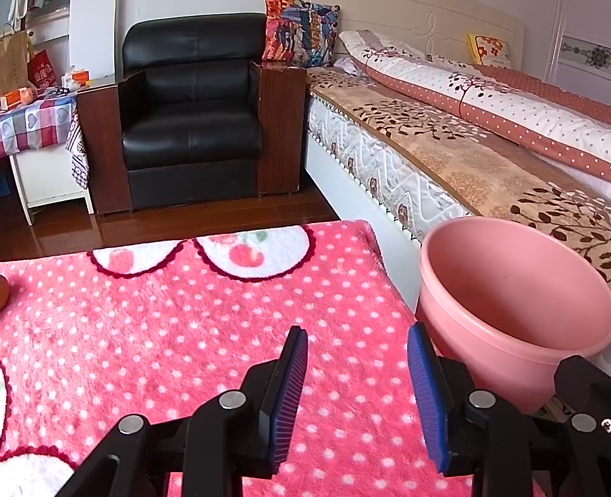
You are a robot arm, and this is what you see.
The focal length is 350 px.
Which one's nearer, the surface at (476, 127) or the surface at (286, 214)?
=> surface at (476, 127)
Which one's nearer, the surface at (512, 273) or the surface at (146, 10)?
=> surface at (512, 273)
Which one's nearer, the surface at (390, 332) or the surface at (93, 429)?
=> surface at (93, 429)
What's the camera depth reading for the surface at (529, 304)? Measure in m.
=> 0.384
Estimate the real-world distance between the surface at (146, 10) and the surface at (529, 304). Measure in m.
=> 2.060
